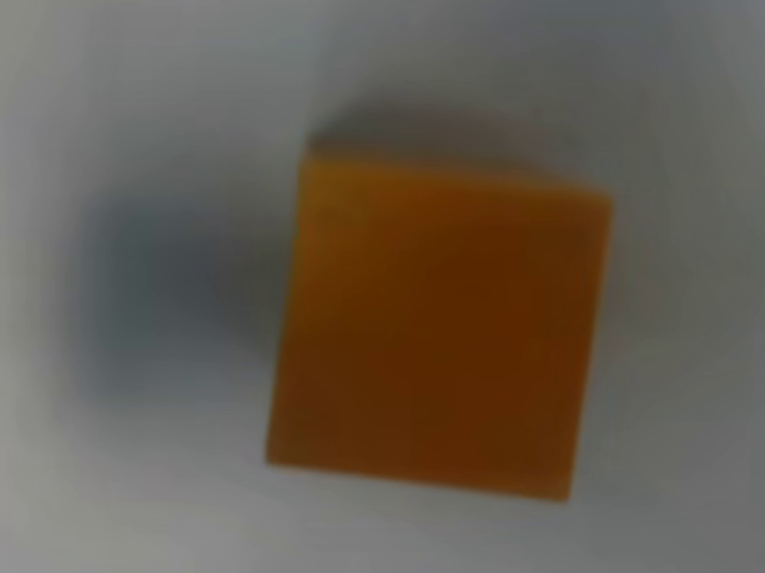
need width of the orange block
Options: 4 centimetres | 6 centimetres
4 centimetres
